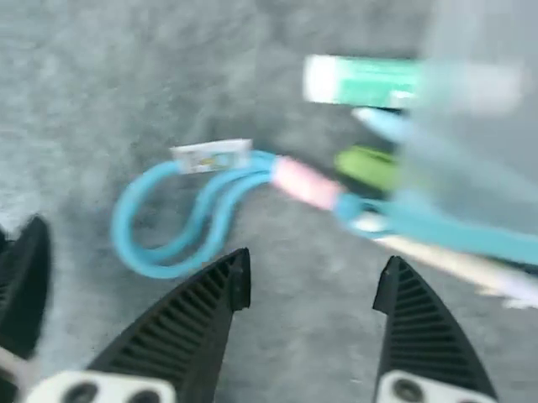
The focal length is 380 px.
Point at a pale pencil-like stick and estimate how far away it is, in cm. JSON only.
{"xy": [454, 260], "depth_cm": 17.0}
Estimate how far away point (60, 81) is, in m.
0.21
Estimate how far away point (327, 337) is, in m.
0.19
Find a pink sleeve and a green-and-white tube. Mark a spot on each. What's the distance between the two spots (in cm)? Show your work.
Pink sleeve: at (303, 182), depth ≈ 17.7 cm
Green-and-white tube: at (361, 80), depth ≈ 16.7 cm
Gap across the image ≈ 5.1 cm
Depth gap = 17.7 − 16.7 = 1.0 cm
Straight-line distance = √(gap across the image² + depth gap²) = √(5.1² + 1.0²) = 5.2 cm
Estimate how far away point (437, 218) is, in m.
0.16
